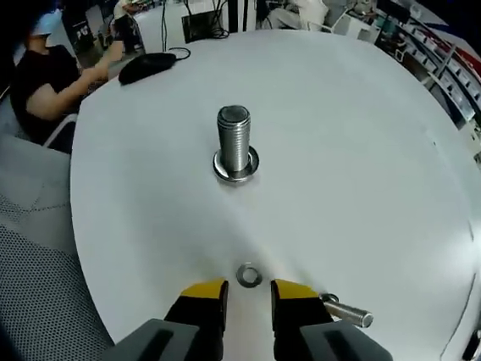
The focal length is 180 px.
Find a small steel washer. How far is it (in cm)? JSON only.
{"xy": [249, 275], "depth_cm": 12.5}
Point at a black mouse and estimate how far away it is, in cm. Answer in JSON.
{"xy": [150, 66], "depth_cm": 20.9}
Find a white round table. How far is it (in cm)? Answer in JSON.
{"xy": [367, 152], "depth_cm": 16.3}
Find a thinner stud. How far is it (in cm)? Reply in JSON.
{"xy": [348, 313], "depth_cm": 8.0}
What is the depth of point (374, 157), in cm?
16.2
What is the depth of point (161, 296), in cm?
11.9
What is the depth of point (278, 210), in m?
0.142
